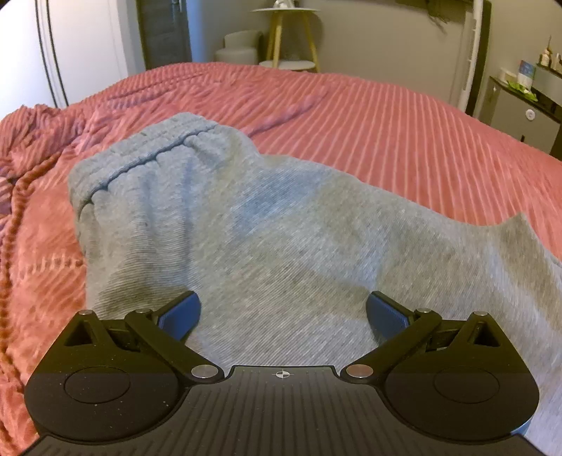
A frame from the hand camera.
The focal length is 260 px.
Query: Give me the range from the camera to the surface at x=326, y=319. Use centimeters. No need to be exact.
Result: 14 centimeters
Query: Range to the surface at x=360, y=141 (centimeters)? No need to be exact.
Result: 29 centimeters
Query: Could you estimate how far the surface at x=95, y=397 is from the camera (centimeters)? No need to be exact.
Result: 4 centimeters
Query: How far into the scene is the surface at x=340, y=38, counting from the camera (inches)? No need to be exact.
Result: 62 inches
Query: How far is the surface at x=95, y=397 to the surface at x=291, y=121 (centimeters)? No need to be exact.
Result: 36 centimeters
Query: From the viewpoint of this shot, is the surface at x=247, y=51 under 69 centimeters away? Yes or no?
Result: no
